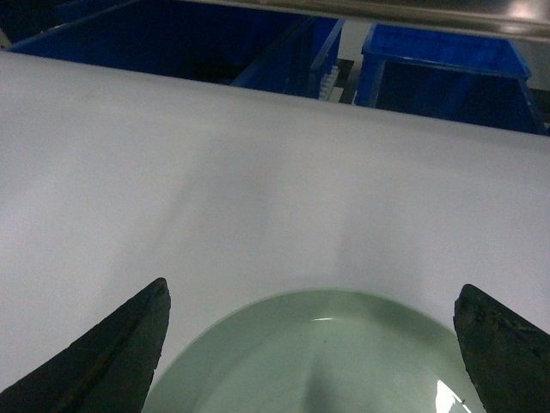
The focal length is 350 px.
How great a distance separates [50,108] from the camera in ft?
1.01

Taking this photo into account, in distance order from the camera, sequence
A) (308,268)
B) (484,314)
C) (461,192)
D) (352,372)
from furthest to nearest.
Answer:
(461,192), (308,268), (352,372), (484,314)

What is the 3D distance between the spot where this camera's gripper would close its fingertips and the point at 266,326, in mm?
84

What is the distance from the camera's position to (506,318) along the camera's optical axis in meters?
0.08

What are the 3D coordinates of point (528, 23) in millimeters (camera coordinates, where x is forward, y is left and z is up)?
(205, -151, 115)

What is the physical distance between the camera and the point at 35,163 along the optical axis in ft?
0.88

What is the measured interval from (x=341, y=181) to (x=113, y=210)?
6.36 inches

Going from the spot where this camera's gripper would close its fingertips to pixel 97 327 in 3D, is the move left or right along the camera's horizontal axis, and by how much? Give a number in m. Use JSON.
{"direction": "left", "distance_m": 0.050}

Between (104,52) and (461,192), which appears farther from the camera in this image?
(104,52)

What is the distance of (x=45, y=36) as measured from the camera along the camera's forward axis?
505mm

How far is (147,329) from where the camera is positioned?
0.276 ft

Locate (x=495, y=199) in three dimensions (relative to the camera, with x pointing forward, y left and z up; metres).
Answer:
(0.234, -0.149, 0.010)

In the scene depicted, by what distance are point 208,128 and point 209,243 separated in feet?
0.37

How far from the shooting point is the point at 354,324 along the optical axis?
0.18 m

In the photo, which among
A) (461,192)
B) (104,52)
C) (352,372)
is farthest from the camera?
(104,52)

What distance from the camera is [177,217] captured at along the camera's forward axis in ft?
0.76

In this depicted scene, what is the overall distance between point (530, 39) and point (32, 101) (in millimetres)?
401

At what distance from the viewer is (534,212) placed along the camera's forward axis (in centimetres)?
22.7

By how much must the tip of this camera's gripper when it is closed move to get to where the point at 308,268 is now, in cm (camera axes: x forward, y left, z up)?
(10.3, -0.9, -1.0)

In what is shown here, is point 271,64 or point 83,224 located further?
point 271,64

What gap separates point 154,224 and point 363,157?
15.8cm

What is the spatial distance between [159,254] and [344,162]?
14.5cm

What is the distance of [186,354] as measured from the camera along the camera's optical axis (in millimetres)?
160

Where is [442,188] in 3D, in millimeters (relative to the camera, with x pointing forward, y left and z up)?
(240, -115, 19)

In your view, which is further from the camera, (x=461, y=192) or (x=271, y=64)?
(x=271, y=64)

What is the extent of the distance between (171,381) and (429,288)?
0.474 feet

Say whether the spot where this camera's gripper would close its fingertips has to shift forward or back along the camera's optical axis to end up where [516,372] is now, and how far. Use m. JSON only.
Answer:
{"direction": "back", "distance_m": 0.025}
